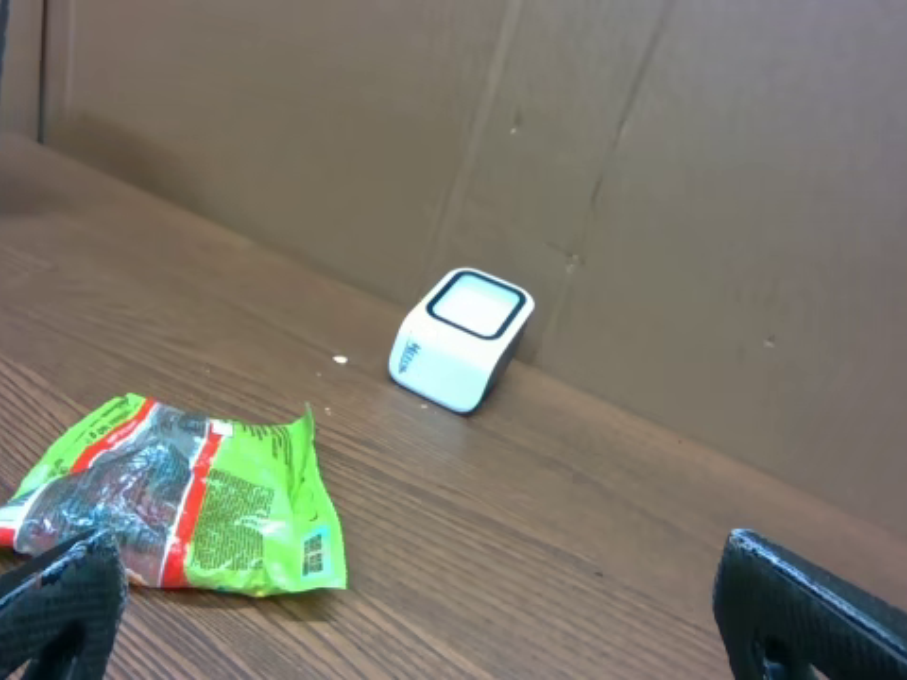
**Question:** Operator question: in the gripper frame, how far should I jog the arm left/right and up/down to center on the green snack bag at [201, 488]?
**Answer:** To center the green snack bag at [201, 488] on the tool axis, the gripper moves 11.2 cm to the left and 13.0 cm down.

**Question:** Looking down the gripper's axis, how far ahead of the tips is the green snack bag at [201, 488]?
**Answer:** Counting only the direction the gripper points, the green snack bag at [201, 488] is ahead of the jaw tips by 18.2 cm.

